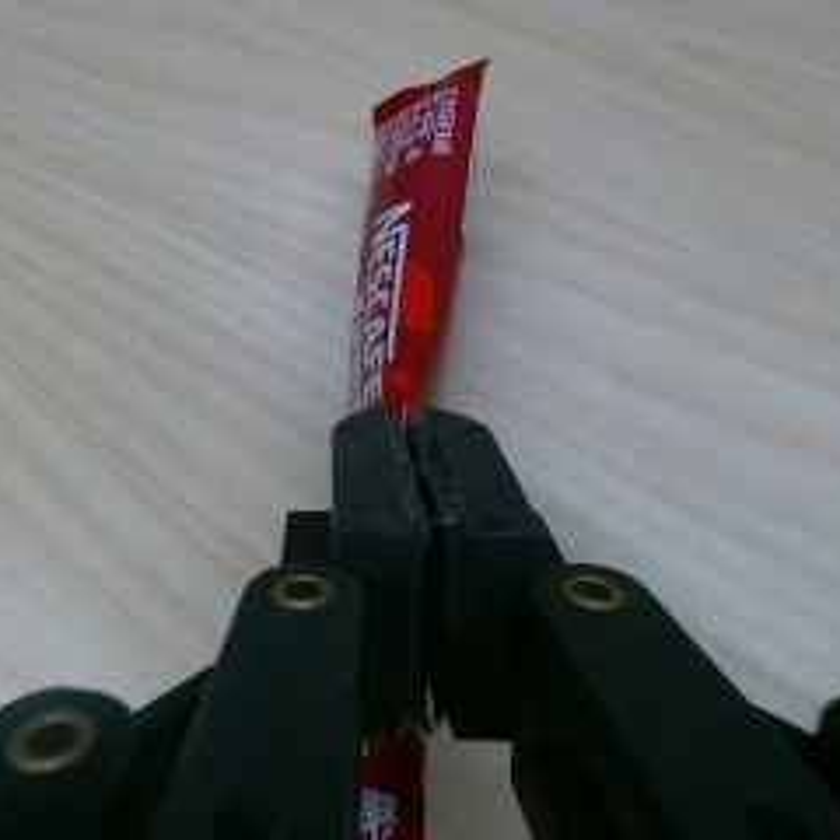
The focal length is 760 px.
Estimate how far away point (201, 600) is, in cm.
13.9
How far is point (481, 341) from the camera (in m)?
0.16
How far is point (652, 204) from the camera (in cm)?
16.6
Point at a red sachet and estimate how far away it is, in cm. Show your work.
Location: (425, 117)
Endpoints: (364, 227), (462, 239)
Span in pixels = √((462 - 364)² + (239 - 227)²) = 99 px
True span ≈ 1.7 cm
Distance = focal length · true span / span in pixels = 760 · 1.7 / 99 = 13.1 cm
